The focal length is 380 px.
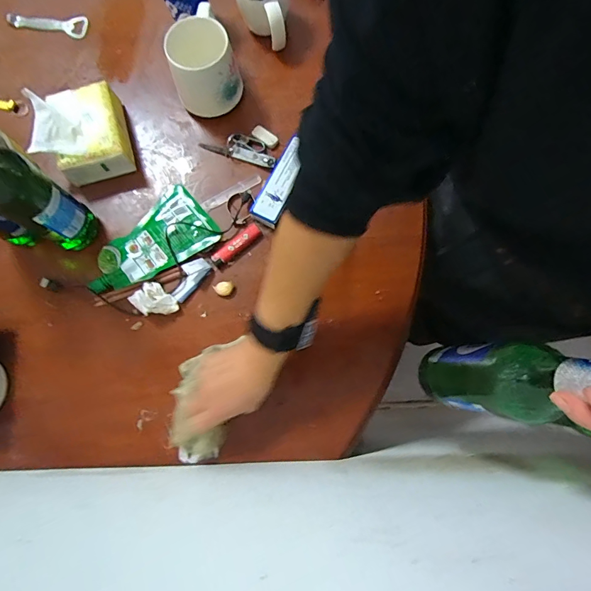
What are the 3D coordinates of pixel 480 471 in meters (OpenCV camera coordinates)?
(0.204, 0.194, 0.419)

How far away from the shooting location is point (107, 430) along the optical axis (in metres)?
0.50

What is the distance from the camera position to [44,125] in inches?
20.53

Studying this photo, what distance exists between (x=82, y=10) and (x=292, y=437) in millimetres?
744

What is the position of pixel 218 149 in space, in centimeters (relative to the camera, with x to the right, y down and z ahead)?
(-11.8, -22.3, 58.1)

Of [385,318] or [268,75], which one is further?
[268,75]

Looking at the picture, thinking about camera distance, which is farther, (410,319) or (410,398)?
(410,398)

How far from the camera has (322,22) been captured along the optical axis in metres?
0.62

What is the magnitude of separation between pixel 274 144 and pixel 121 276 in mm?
297

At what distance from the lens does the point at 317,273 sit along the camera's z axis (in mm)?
377

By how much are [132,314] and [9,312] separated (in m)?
0.17

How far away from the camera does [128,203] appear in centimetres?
57.0

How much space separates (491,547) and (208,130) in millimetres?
605

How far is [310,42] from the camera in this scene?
0.62 m

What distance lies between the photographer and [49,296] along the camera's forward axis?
53.8 centimetres

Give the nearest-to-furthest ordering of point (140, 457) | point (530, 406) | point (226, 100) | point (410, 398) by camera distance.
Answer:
point (530, 406), point (140, 457), point (226, 100), point (410, 398)

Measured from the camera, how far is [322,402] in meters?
0.51

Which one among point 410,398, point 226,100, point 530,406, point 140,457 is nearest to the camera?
point 530,406

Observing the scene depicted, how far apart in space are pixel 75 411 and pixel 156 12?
65.5 cm

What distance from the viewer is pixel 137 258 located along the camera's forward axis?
54.1cm

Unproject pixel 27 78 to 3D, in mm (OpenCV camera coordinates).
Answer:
(-422, -342, 598)

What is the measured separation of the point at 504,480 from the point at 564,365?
0.567 ft
